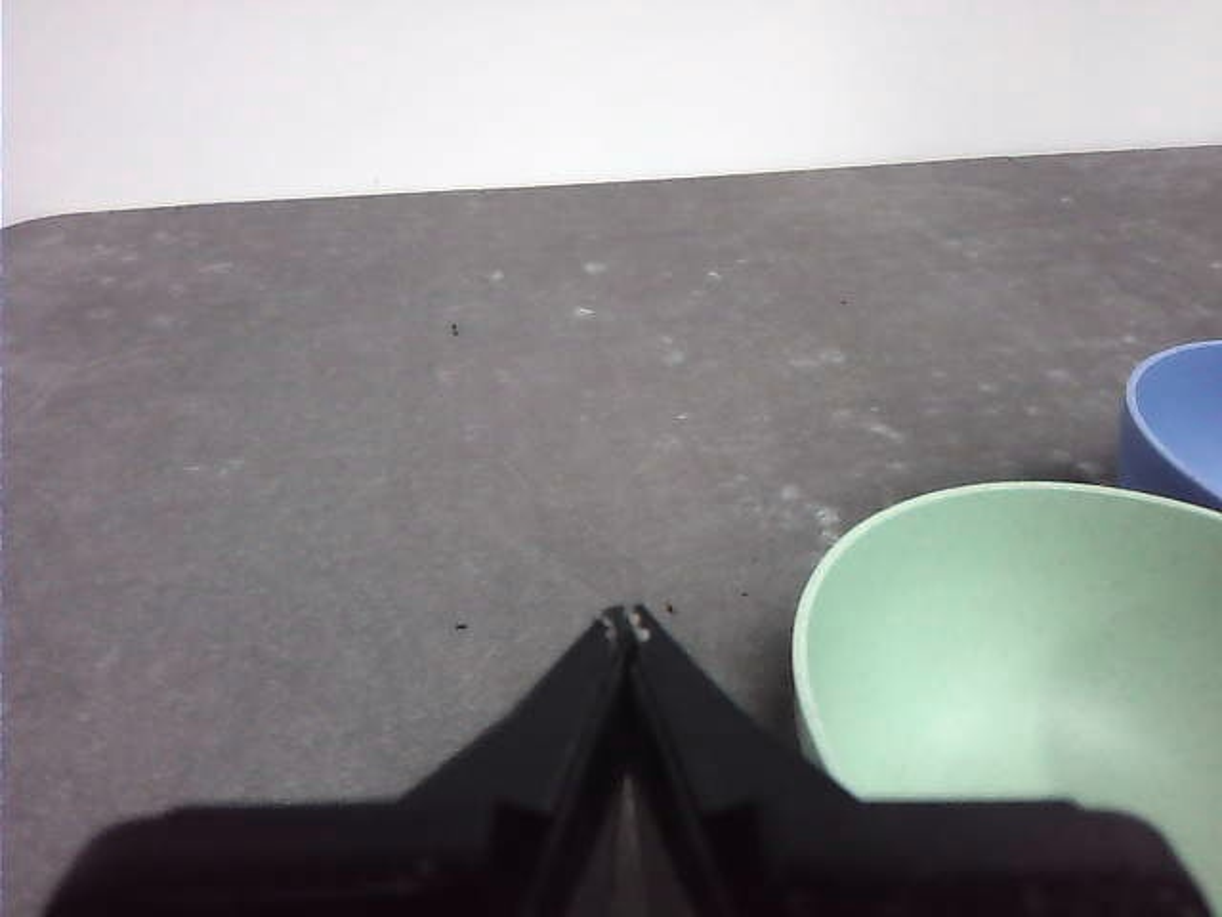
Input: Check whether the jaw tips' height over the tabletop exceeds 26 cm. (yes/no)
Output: No.
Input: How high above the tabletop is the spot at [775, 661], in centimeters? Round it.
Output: It's 0 cm up.
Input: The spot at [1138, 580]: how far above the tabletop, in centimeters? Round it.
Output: Its height is 6 cm.
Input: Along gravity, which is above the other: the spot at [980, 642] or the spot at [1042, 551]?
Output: The spot at [1042, 551] is higher.
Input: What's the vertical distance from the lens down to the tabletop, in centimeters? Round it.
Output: The camera is at 22 cm.
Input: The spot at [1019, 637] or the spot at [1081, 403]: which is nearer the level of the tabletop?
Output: The spot at [1081, 403] is lower.
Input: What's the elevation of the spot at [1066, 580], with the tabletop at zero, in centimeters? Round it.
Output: It's 5 cm up.
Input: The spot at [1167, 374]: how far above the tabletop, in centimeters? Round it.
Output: Its height is 7 cm.
